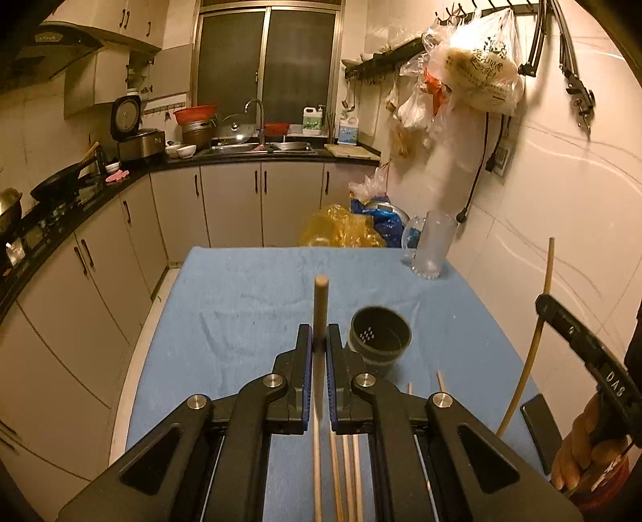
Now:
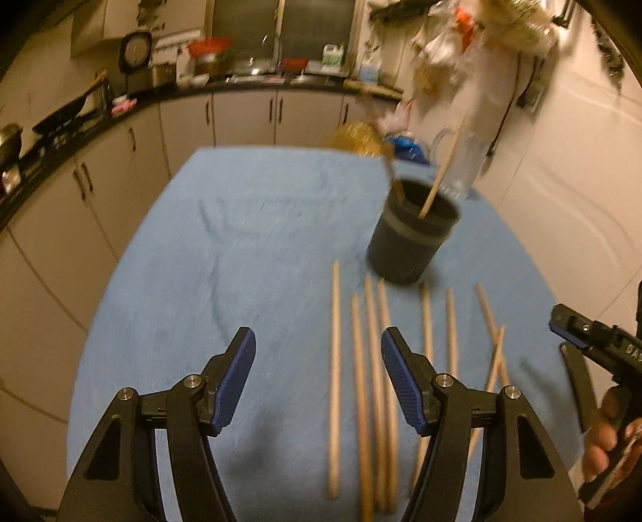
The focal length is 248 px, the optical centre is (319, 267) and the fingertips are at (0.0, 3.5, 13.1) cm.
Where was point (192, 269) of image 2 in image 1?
[204, 382]
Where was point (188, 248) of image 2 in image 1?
[197, 364]
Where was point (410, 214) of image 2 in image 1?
[368, 350]
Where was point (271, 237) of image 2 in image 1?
[263, 354]
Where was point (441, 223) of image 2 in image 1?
[393, 353]
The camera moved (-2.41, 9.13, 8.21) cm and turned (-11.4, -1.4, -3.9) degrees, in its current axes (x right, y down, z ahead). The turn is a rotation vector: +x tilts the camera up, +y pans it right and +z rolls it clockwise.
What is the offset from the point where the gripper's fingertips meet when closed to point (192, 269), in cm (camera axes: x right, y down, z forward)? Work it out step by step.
In image 1: (204, 382)
Lens distortion: too large to triangulate
Depth by eye ~ 25.5 cm
Right of the camera ~ -14.3 cm
Down from the camera ~ 0.2 cm
Offset = (right, down, depth) - fingertips = (-14.3, 0.2, 25.5) - (0.0, 3.5, 13.1) = (-14.3, -3.3, 12.4) cm
Would the fingertips close on that exact spot? no
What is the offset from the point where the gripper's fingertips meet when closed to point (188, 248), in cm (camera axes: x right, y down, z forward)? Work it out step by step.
In image 1: (197, 364)
Lens distortion: too large to triangulate
Depth by eye ~ 27.5 cm
Right of the camera ~ -16.1 cm
Down from the camera ~ -2.4 cm
Offset = (right, down, depth) - fingertips = (-16.1, -2.4, 27.5) - (0.0, 3.5, 13.1) = (-16.1, -5.9, 14.4) cm
Would the fingertips close on that exact spot? no
